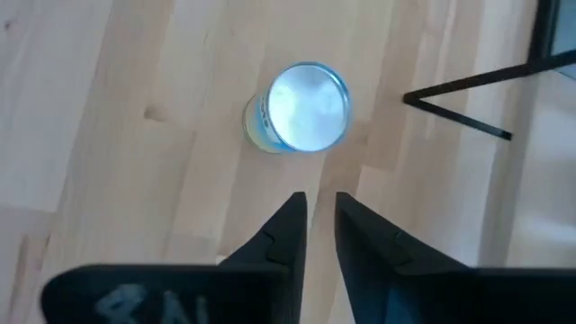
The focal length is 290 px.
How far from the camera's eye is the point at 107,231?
257 millimetres

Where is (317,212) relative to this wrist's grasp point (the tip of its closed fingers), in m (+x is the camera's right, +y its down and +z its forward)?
(0.022, 0.038, 0.215)

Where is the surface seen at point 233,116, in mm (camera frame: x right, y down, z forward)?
(-54, -45, 293)

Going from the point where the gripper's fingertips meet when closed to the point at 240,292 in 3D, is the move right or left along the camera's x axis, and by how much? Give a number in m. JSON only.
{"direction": "left", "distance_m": 0.016}

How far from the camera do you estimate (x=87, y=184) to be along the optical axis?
0.25 meters

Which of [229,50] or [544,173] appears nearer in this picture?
[544,173]

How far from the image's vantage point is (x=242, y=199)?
296 millimetres

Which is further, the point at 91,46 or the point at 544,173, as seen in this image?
the point at 91,46

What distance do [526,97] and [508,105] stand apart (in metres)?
0.04

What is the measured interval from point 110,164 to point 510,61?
528 mm

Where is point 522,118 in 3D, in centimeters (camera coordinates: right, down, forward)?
(34.6, -6.4, 42.8)

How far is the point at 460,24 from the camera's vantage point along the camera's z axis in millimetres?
389

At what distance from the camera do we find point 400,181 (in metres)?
0.36

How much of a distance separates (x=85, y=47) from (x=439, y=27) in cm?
40.0

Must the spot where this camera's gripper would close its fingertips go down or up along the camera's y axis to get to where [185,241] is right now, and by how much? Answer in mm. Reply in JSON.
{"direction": "down", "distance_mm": 58}

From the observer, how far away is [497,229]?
41.5cm

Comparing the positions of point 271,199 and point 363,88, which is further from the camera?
point 363,88

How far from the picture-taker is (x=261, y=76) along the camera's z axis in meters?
0.30

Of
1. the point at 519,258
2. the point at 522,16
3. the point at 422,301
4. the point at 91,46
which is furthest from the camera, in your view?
the point at 522,16

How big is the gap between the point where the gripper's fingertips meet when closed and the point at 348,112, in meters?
0.13

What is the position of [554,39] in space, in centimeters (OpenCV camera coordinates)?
(38.4, -17.5, 41.8)

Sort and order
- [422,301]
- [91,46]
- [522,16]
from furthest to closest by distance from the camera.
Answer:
[522,16], [91,46], [422,301]

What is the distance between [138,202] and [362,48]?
289 millimetres

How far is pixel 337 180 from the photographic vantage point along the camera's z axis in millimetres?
332

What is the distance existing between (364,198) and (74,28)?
1.076ft

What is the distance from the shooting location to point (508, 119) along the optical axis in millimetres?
419

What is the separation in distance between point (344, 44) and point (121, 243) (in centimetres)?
30.5
